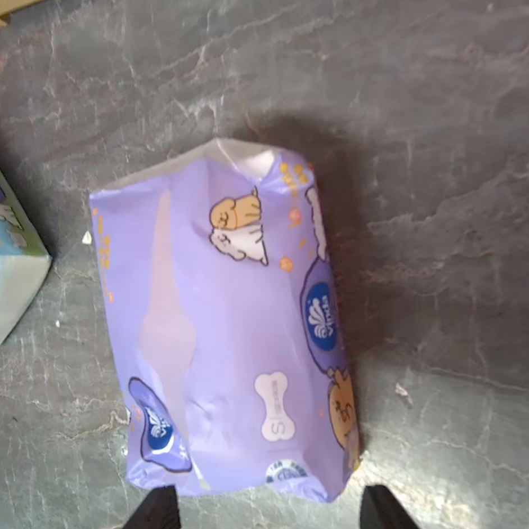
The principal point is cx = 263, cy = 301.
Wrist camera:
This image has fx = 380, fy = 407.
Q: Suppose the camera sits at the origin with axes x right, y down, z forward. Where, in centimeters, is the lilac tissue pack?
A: (-2.1, -2.4, 14.7)
